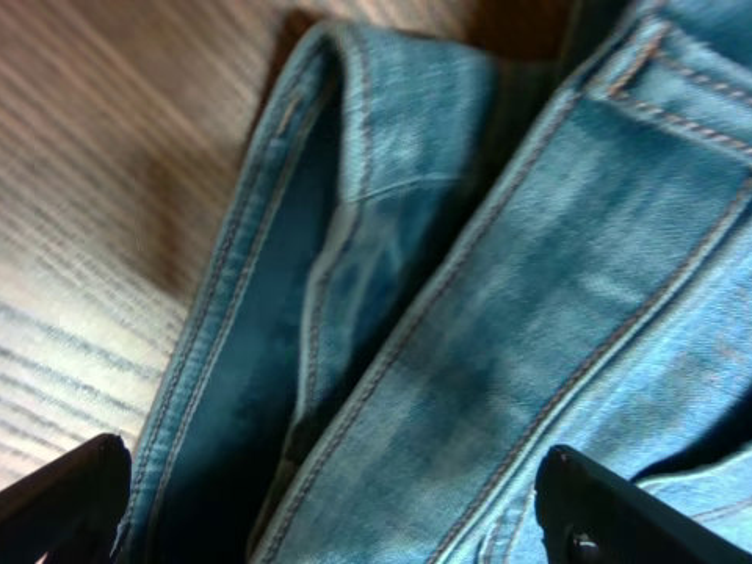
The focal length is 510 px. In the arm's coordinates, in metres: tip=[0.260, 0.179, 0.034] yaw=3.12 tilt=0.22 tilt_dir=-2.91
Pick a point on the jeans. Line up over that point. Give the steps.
Jeans: at (520, 273)
Spot straight below the gripper: (312, 393)
Offset right in the image ≈ 0.037 m
Offset up in the image ≈ 0.034 m
Image right, in the arm's axes = (cos(yaw), sin(yaw)) = (cos(3.12), sin(3.12)) = (-1.000, 0.022)
Image up, in the arm's axes = (-sin(yaw), cos(yaw)) = (-0.022, -1.000)
Move = offset right × image right + offset up × image up = 0.037 × (-1.000, 0.022) + 0.034 × (-0.022, -1.000) = (-0.038, -0.033) m
Goal = tip + move = (0.260, 0.179) + (-0.038, -0.033) = (0.222, 0.146) m
Distance to move = √((-0.038)² + (-0.033)²) = 0.050 m
Already lined up (within 0.02 m)? 0.050 ≥ 0.02, so no
